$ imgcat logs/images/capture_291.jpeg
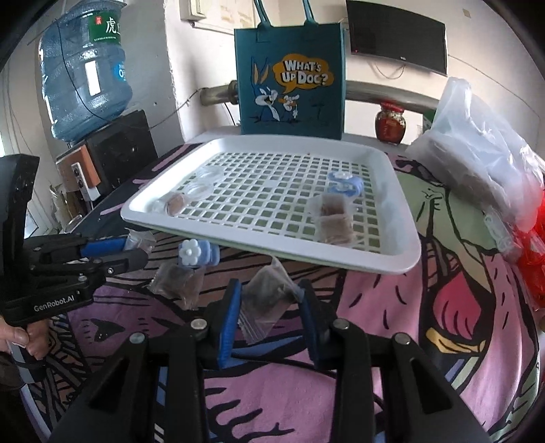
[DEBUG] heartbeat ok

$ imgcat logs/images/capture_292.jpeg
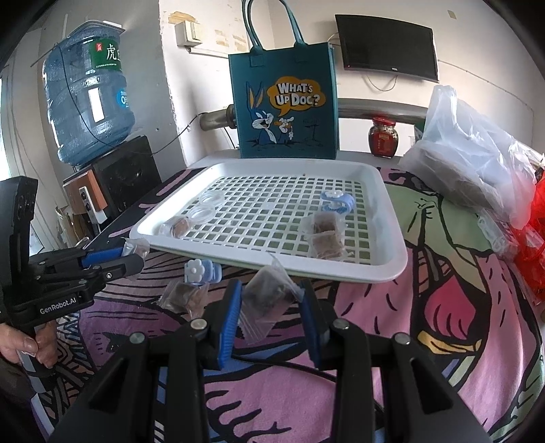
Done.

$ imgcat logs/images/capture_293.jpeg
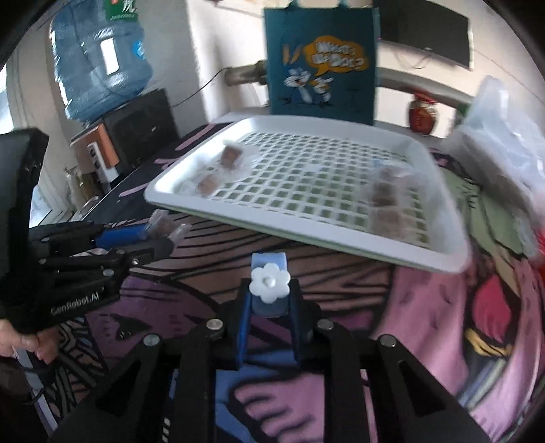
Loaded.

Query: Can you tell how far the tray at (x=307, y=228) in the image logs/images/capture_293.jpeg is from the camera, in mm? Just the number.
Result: 134
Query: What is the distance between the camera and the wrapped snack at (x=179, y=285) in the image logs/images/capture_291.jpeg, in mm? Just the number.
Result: 146
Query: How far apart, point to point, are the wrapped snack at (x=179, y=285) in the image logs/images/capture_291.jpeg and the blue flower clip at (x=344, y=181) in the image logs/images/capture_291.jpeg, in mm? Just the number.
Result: 192
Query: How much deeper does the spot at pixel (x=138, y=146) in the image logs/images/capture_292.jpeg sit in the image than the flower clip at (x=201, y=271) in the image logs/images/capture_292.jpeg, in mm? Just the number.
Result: 297
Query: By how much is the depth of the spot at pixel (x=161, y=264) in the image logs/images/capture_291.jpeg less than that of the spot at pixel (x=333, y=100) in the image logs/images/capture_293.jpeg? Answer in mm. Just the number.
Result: 199
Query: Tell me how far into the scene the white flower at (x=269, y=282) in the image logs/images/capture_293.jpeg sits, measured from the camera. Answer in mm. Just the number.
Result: 105
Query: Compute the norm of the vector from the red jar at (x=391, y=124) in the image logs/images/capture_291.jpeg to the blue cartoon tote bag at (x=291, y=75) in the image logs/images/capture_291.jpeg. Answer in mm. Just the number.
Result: 260
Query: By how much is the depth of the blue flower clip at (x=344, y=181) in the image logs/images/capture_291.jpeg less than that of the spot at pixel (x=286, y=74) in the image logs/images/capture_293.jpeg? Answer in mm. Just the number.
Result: 167
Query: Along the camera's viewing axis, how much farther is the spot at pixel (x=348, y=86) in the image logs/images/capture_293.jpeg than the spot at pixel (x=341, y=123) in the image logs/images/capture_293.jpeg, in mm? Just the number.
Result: 65
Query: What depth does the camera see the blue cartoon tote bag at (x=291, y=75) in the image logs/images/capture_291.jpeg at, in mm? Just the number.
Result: 382
